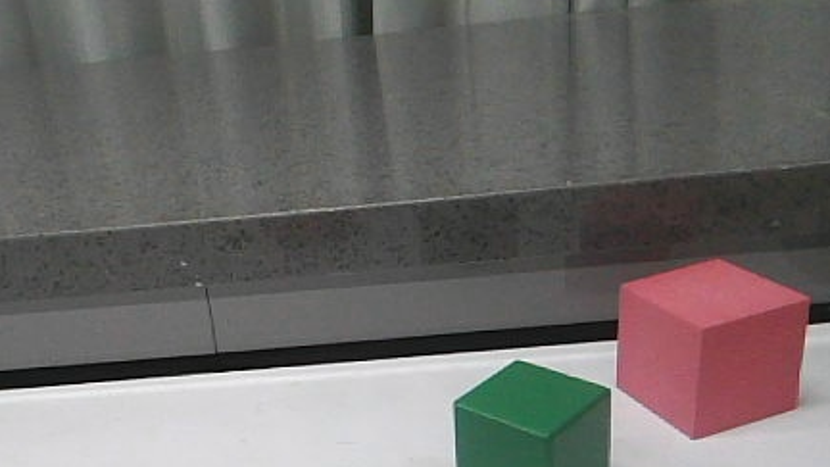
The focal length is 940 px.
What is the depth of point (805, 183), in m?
0.501
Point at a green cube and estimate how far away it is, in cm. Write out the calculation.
Location: (533, 427)
Opposite edges: (456, 445), (608, 445)
Size in the image = 608 - 456 = 152 px
Actual size ≈ 6.5 cm
Distance from the camera = focal length × actual size / size in the image = 940 × 6.5 / 152 = 40.2 cm
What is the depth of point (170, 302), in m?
0.550
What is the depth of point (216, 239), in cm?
52.5
